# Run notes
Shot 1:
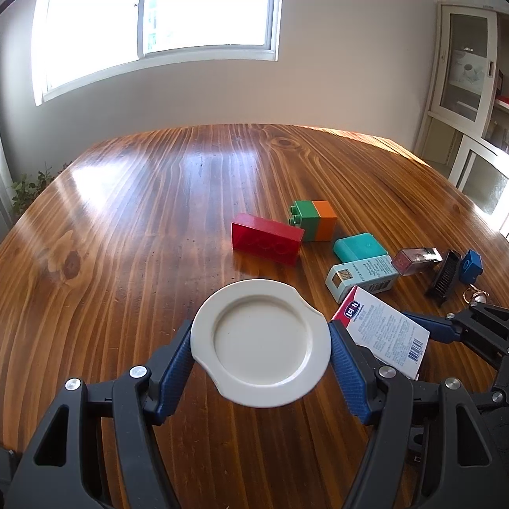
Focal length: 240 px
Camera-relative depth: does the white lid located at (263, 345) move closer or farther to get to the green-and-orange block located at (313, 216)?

farther

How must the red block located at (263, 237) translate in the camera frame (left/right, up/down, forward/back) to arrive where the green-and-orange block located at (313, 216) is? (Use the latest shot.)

0.049 metres right, 0.023 metres up and 0.017 metres forward

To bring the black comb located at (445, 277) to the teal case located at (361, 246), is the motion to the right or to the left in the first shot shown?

left

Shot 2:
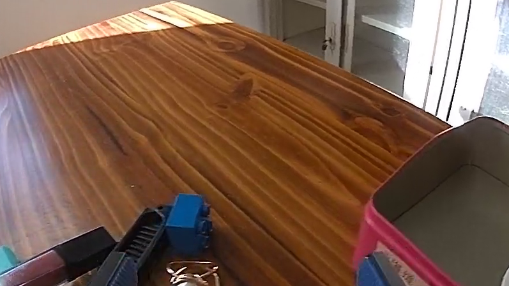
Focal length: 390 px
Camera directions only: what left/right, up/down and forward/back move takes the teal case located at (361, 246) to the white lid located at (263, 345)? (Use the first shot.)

0.097 metres left, 0.054 metres down and 0.113 metres back

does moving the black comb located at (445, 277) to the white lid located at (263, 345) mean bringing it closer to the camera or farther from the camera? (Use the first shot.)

closer

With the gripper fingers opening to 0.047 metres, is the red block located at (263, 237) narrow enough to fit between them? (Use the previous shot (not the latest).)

yep

